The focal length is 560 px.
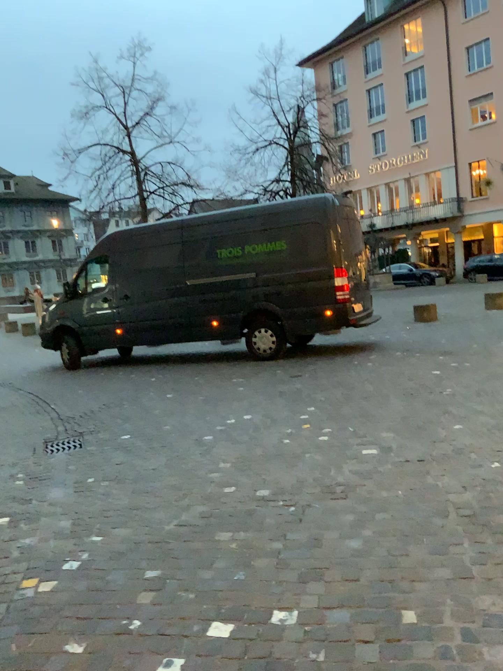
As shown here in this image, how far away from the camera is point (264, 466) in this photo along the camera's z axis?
418 centimetres

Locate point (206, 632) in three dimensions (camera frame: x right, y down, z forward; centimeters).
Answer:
(-17, 121, 222)

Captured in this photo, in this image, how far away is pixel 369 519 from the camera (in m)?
3.06

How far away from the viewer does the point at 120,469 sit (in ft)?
15.0

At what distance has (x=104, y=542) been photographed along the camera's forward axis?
10.4 ft

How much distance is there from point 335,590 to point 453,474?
1472 mm

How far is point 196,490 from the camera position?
385 cm

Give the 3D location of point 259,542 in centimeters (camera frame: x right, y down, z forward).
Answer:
(5, 114, 294)

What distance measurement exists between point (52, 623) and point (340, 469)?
215cm

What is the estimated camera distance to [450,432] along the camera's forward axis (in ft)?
14.4

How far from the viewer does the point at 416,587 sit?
236 cm

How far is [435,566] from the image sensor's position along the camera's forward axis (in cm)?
250

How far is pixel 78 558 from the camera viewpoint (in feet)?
9.86

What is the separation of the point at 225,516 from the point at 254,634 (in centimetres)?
118

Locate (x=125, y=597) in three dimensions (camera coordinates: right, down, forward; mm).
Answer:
(-569, 1231, 2539)

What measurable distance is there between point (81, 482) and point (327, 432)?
2.08 metres
